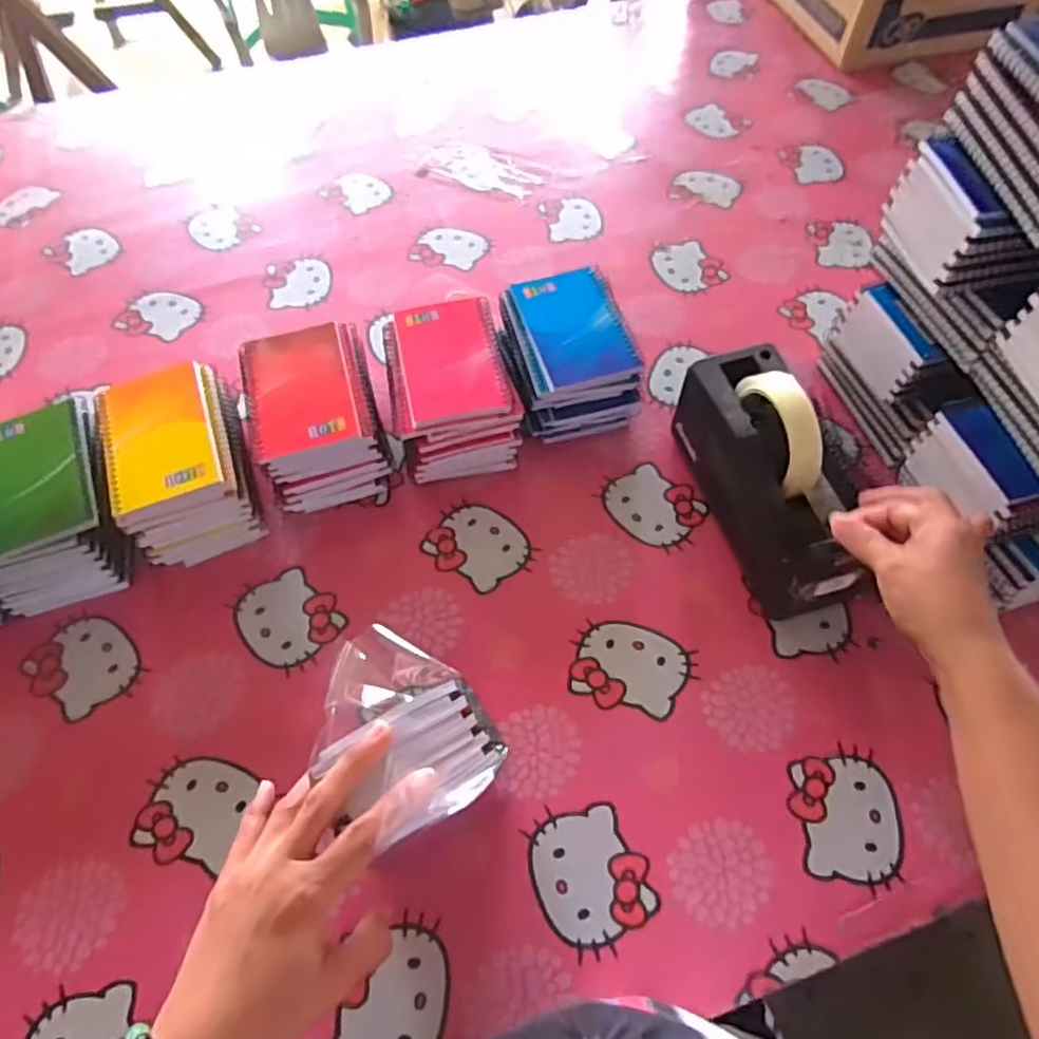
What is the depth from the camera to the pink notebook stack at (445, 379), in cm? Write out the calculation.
Edges: (439, 303), (468, 477)
Actual size across the line of sight ≈ 15.9 cm
Apparent size = √((468 - 439)² + (477 - 303)²) = 176 px
Focal length ≈ 670 px
Distance from the camera = focal length · actual size / apparent size = 670 · 15.9 / 176 = 60.5 cm
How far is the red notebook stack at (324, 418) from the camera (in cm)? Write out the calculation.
Edges: (293, 331), (334, 508)
Actual size across the line of sight ≈ 15.8 cm
Apparent size = √((334 - 293)² + (508 - 331)²) = 182 px
Distance from the camera = focal length · actual size / apparent size = 670 · 15.8 / 182 = 58.2 cm
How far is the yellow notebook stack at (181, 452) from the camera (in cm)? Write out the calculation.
Edges: (151, 373), (199, 564)
Actual size across the line of sight ≈ 16.5 cm
Apparent size = √((199 - 151)² + (564 - 373)²) = 197 px
Distance from the camera = focal length · actual size / apparent size = 670 · 16.5 / 197 = 56.1 cm
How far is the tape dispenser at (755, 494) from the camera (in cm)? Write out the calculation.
Edges: (713, 355), (835, 602)
Actual size across the line of sight ≈ 21.2 cm
Apparent size = √((835 - 713)² + (602 - 355)²) = 275 px
Distance from the camera = focal length · actual size / apparent size = 670 · 21.2 / 275 = 51.7 cm
